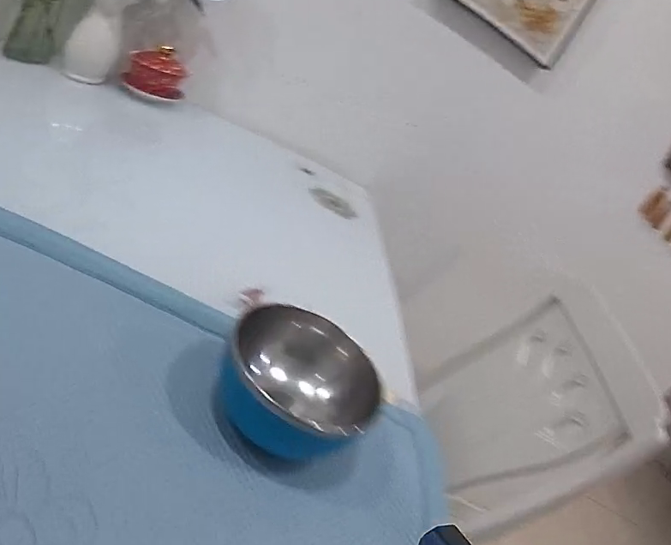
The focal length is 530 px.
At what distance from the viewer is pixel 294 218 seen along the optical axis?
730 mm

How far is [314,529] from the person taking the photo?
12.58 inches

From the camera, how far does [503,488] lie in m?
0.659

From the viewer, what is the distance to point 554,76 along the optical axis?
925mm

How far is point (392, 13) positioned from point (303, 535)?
2.806 ft

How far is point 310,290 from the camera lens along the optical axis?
1.929 feet

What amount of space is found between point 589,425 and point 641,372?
0.103 m

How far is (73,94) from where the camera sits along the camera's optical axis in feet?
2.355

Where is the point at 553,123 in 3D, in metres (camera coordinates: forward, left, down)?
(0.974, -0.448, -0.308)

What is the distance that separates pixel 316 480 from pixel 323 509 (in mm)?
24

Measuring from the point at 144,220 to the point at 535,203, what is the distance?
823mm

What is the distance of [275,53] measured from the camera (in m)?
0.895

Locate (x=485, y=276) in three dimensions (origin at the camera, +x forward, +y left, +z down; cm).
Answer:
(113.5, -33.2, -0.2)

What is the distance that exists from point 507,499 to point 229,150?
657mm

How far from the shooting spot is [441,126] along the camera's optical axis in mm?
978

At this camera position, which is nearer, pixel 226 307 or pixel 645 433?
pixel 226 307

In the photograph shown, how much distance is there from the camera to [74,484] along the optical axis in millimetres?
247

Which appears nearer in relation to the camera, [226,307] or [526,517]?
[226,307]

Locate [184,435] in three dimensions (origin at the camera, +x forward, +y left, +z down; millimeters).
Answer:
(319, 96, 105)

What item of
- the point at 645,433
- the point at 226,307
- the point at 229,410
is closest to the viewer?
the point at 229,410

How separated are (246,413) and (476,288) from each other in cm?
90.6

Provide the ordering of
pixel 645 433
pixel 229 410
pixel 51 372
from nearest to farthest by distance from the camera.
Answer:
pixel 51 372 → pixel 229 410 → pixel 645 433

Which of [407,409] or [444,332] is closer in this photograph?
[407,409]
